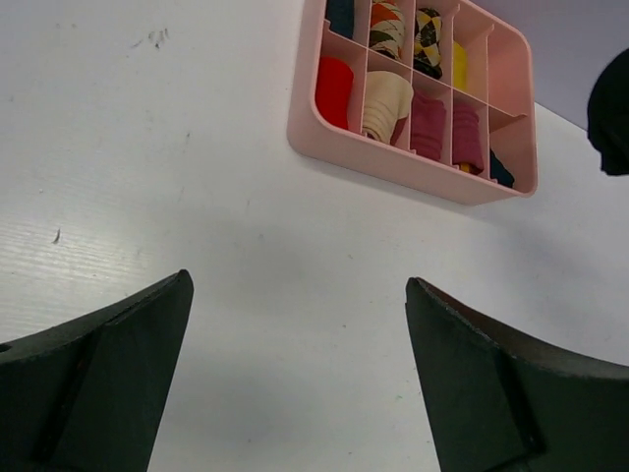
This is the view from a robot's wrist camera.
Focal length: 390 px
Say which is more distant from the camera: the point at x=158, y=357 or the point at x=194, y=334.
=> the point at x=194, y=334
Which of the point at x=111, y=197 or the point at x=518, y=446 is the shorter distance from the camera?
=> the point at x=518, y=446
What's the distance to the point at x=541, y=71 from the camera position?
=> approximately 58.8 centimeters
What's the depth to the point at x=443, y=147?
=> approximately 44.9 centimeters
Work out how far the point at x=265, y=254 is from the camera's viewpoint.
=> approximately 38.9 centimeters
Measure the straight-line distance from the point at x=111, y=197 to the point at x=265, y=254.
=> approximately 14.7 centimeters
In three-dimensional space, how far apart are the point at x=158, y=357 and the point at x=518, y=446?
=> approximately 9.9 centimeters
